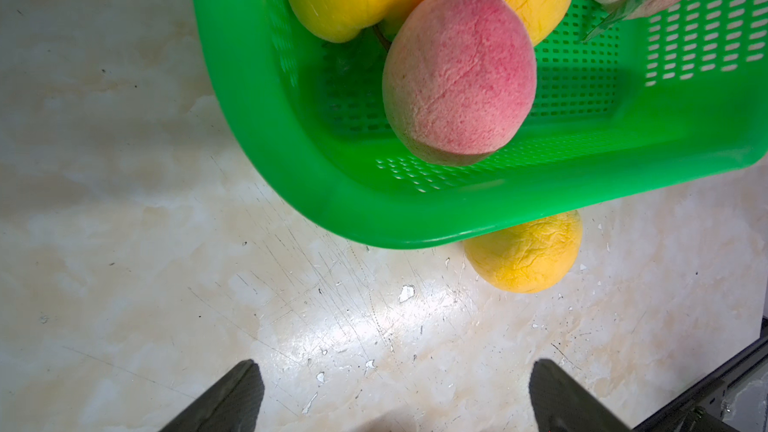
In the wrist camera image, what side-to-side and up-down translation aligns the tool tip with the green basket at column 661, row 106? Right 0.24 m, up 0.05 m.
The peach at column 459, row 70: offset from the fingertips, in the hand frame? Right 0.03 m, up 0.08 m, forward 0.06 m.
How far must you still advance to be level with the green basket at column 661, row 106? 0.21 m.
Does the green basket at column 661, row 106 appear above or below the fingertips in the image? Above.
